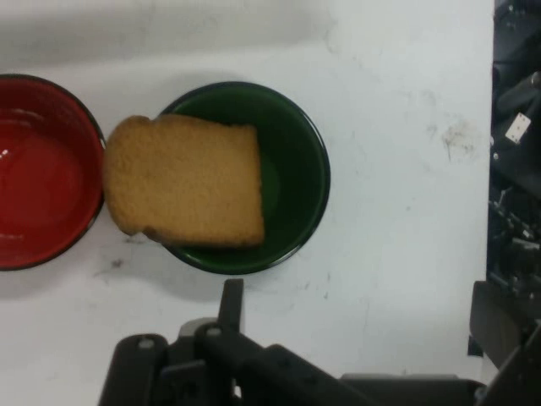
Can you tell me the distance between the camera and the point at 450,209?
18.47 inches

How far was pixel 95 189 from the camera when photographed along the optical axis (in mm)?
410

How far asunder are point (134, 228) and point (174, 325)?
118mm

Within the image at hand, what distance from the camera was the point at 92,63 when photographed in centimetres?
47.0

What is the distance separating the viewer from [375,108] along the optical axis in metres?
0.476

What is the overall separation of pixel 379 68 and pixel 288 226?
6.94 inches

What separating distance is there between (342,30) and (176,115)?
188 millimetres

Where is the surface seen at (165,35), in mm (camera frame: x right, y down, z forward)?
(-98, -154, 475)

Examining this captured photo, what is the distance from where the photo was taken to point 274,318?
454 millimetres

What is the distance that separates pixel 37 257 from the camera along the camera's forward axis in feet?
1.291

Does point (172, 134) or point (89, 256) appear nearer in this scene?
point (172, 134)

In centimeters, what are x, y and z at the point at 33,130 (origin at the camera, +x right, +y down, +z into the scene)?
(-20.9, -6.3, 45.4)

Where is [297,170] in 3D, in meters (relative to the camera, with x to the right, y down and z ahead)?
(0.023, -0.028, 0.440)

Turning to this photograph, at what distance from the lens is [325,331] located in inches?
17.88

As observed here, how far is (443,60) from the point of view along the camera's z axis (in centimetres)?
48.2

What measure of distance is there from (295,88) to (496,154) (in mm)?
455

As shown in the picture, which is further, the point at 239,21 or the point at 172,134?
the point at 239,21

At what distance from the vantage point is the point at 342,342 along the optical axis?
454mm

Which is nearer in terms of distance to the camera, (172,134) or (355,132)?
(172,134)

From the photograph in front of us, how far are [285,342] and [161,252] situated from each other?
0.135 meters

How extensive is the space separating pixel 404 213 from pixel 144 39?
0.287 meters
